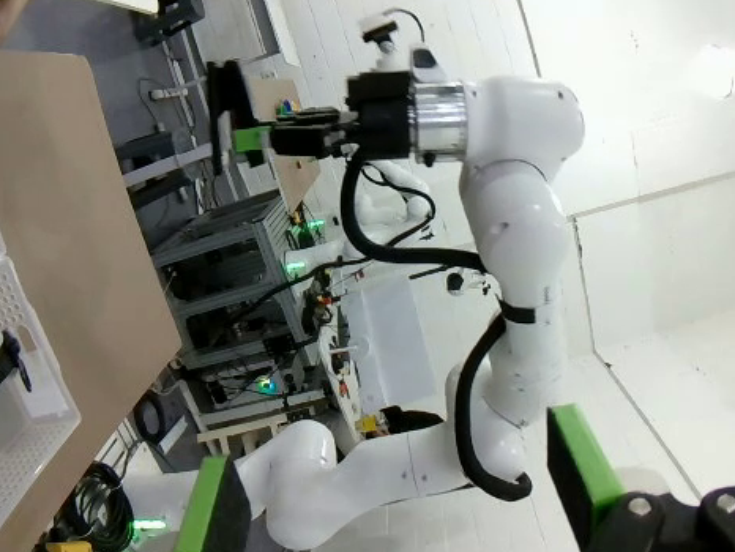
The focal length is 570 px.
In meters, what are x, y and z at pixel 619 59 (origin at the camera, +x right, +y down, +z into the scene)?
(1.919, -1.665, 3.884)

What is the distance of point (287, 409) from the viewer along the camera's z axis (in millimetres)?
2861

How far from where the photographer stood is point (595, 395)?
418.5 cm

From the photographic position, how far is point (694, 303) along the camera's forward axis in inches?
178.60

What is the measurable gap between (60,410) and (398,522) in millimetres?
3423

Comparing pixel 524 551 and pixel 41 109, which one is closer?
pixel 41 109

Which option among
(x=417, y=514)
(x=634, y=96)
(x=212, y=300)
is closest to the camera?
(x=212, y=300)

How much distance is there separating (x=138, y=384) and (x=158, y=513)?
0.754 ft

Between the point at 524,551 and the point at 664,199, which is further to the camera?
the point at 664,199

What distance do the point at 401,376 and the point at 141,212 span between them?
1527mm

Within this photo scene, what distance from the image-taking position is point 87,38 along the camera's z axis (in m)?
2.502

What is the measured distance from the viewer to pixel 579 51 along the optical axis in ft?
12.772

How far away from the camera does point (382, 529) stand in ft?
11.846

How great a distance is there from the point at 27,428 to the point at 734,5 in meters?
5.137

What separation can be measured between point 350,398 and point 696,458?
2336 millimetres

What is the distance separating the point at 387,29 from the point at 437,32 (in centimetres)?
374.0

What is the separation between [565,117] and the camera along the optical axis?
1.743ft

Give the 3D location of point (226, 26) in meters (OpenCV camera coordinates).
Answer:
(-0.999, -1.761, 3.700)

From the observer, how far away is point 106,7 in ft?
8.996

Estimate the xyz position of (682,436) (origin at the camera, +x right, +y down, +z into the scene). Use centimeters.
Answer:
(215.0, 109.6, 341.1)

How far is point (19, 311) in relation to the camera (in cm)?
56.3

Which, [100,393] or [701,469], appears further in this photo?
[701,469]

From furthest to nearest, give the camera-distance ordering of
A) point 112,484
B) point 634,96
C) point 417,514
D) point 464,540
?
point 634,96, point 417,514, point 464,540, point 112,484
